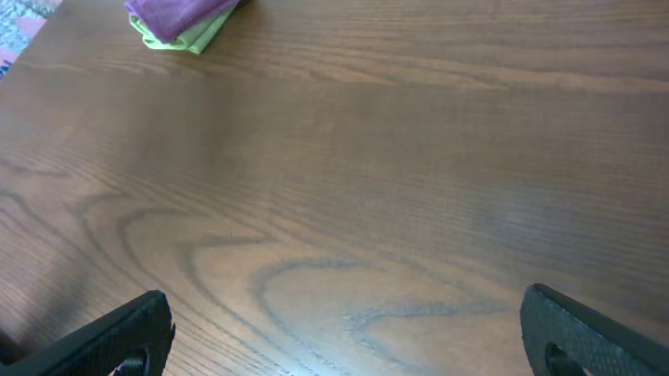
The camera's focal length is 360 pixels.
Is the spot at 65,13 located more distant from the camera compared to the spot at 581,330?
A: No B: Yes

B

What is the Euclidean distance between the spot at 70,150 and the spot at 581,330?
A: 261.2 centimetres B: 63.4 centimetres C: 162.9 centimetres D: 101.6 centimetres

B

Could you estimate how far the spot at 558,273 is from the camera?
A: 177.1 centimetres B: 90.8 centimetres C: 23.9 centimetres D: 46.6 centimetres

C

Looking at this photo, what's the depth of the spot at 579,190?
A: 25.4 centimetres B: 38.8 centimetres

A

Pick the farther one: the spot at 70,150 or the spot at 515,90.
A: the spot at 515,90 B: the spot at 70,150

B

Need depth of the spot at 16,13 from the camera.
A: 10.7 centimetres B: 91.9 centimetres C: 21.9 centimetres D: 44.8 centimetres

B

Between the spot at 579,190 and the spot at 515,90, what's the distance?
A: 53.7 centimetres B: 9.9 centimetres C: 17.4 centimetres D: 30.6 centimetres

B

